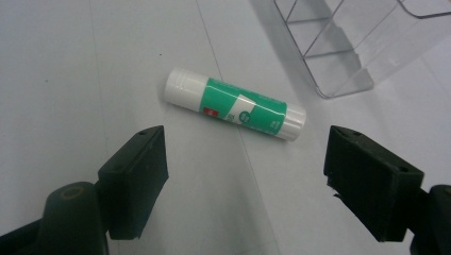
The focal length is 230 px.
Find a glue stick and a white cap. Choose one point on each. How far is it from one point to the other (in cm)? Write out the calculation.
Glue stick: at (199, 92), depth ≈ 15.3 cm
White cap: at (185, 83), depth ≈ 15.3 cm
Gap across the image ≈ 1.1 cm
Depth gap = 15.3 - 15.3 = 0.0 cm
Straight-line distance = sqrt(gap across the image^2 + depth gap^2) = sqrt(1.1^2 + 0.0^2) = 1.1 cm
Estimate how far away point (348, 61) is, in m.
0.213
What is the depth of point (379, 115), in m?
0.197
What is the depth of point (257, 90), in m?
0.188
